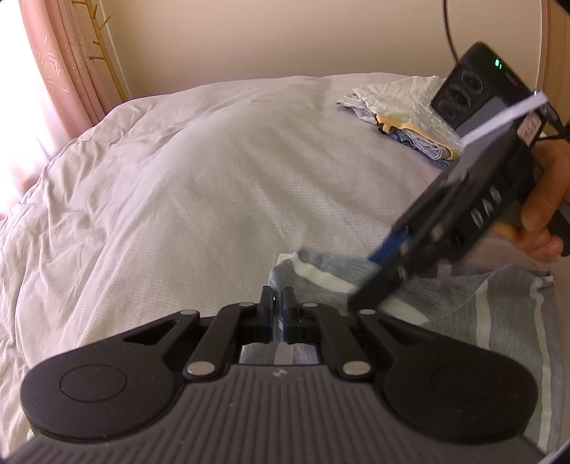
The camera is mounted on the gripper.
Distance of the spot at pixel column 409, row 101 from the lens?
The spot at pixel column 409, row 101 sits about 395mm away.

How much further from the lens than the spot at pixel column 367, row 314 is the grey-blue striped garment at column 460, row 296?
78mm.

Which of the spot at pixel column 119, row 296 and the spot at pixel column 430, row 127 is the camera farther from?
The spot at pixel column 430, row 127 is further.

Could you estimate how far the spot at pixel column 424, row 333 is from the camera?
About 71mm.

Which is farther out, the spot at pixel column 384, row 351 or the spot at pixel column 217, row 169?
I think the spot at pixel column 217, row 169.

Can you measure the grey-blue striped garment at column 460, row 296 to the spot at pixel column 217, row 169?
approx 276mm

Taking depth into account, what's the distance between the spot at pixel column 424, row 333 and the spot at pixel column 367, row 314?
I'd say 24mm.

